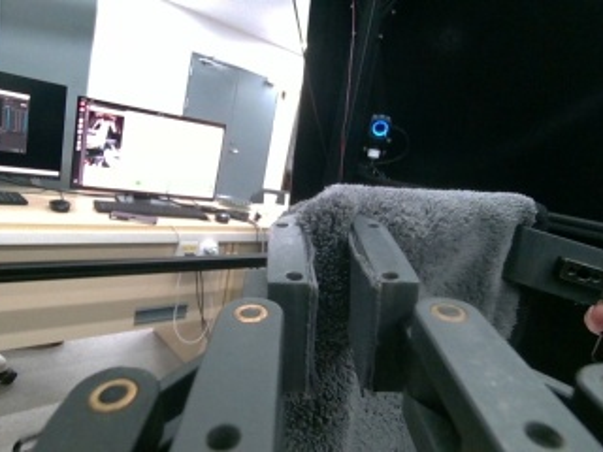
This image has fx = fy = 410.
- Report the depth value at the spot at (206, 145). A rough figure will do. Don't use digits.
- Six feet.
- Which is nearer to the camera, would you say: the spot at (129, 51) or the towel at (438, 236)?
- The towel at (438, 236).
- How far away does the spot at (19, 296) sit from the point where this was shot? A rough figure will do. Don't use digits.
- Four feet.
